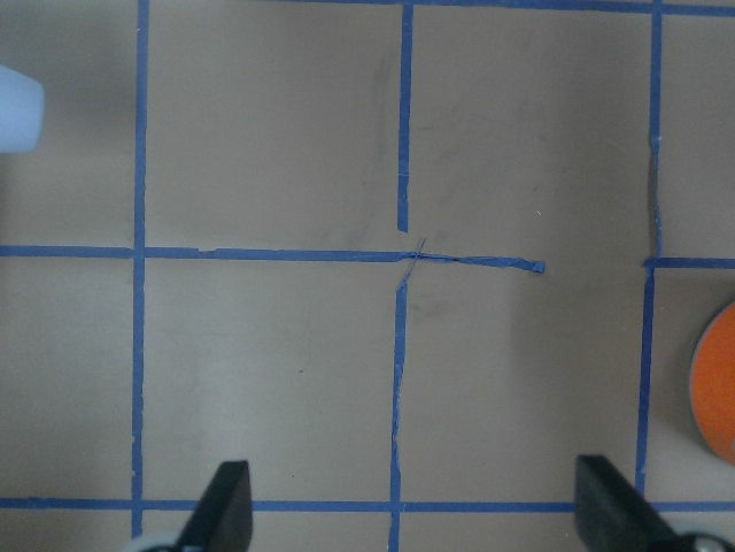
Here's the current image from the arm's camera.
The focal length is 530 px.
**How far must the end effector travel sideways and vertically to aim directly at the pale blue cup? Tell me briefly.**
Roughly 11.0 inches to the left and 6.6 inches up.

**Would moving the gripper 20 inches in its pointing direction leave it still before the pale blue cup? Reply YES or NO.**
NO.

